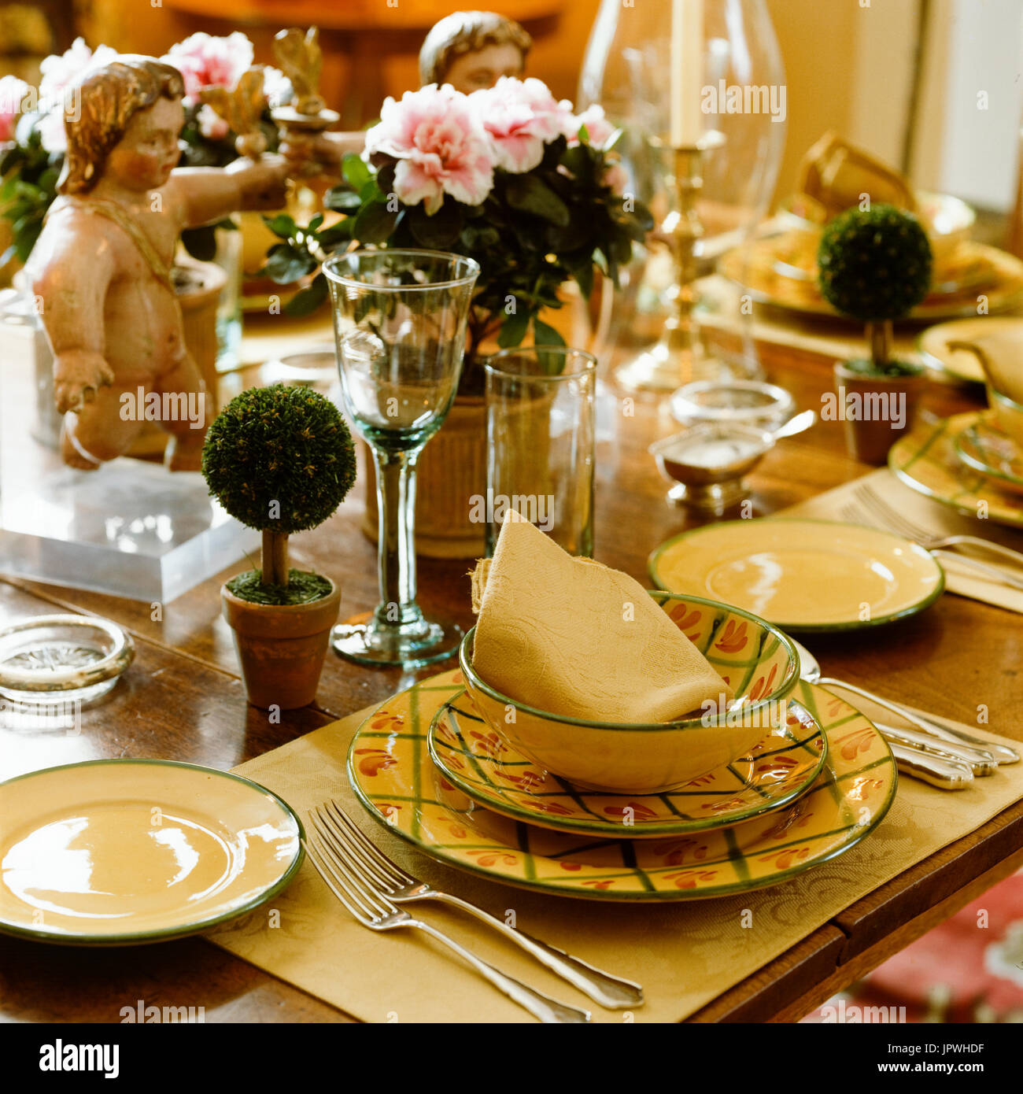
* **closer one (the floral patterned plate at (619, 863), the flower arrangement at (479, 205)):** floral patterned plate
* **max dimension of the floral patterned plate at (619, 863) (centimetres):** 24.4
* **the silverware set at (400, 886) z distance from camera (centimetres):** 100.7
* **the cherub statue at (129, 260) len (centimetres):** 24.0
